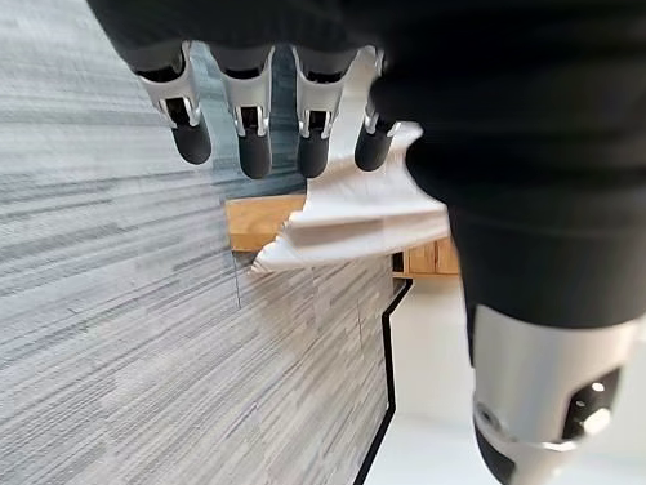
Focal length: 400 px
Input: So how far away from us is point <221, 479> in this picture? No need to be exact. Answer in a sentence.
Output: The camera is 1014 millimetres from point <221, 479>.
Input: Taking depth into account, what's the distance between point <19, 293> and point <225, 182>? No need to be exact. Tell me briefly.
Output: Just about 528 millimetres.
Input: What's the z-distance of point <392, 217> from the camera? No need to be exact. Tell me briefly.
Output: Roughly 842 millimetres from the viewpoint.
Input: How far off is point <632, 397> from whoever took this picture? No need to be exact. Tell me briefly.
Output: Roughly 1757 millimetres from the viewpoint.
